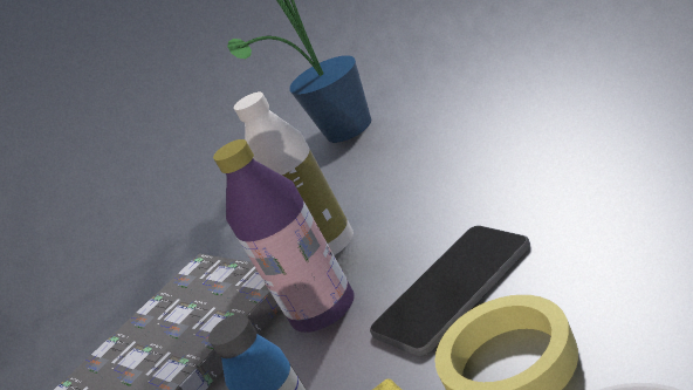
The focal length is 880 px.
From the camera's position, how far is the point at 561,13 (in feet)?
3.67

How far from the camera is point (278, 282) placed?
0.75 metres

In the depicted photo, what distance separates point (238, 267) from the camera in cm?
88.0

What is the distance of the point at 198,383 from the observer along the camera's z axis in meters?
0.77

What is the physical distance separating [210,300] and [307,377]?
16.8cm

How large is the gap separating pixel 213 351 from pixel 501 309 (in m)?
0.27

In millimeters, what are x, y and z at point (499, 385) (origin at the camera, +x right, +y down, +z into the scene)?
(103, 129, 584)

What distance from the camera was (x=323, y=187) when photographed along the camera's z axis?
84.7cm

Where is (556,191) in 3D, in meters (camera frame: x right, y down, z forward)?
(0.192, -0.003, 0.789)

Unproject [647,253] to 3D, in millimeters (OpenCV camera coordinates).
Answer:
(233, 45, 665)

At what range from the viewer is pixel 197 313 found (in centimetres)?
84.1

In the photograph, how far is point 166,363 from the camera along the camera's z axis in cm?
79.1

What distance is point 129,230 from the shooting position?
1.13 meters

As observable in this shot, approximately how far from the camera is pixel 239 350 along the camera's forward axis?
592 millimetres
